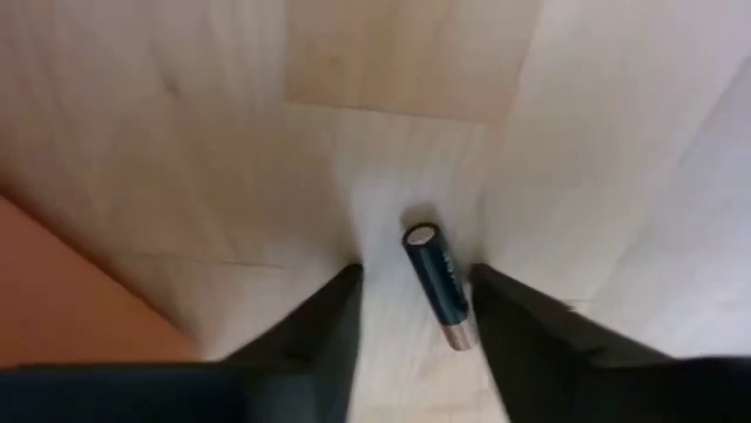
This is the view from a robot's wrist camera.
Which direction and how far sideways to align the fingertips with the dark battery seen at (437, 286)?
0.003 m to the right
